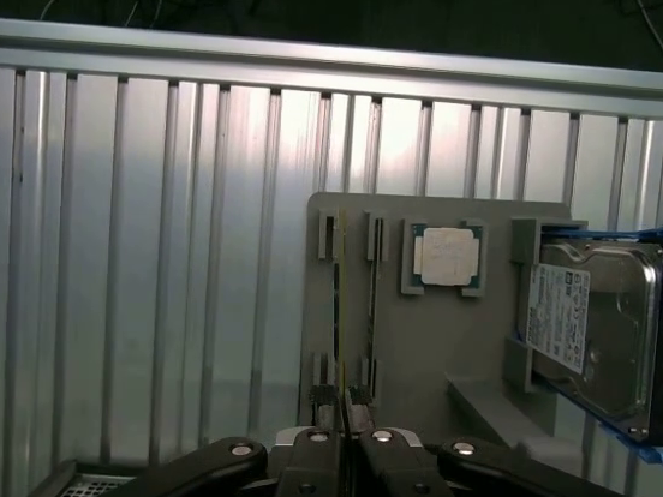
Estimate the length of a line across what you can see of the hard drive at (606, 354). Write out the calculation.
Physical size ≈ 10.1 cm
Edge pixels: (605, 422), (608, 241)
Size in the image = √((608 − 605)² + (422 − 241)²) = 181 px
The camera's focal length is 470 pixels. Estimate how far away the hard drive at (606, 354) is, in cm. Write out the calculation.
Distance = focal length × physical size ÷ size in the image = 470 × 10.1 ÷ 181 = 26.2 cm
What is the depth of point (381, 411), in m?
0.370
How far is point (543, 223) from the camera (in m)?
0.333
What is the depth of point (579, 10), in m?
1.200
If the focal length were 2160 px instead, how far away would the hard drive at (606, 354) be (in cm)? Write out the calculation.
Distance = focal length × physical size ÷ size in the image = 2160 × 10.1 ÷ 181 = 120.5 cm
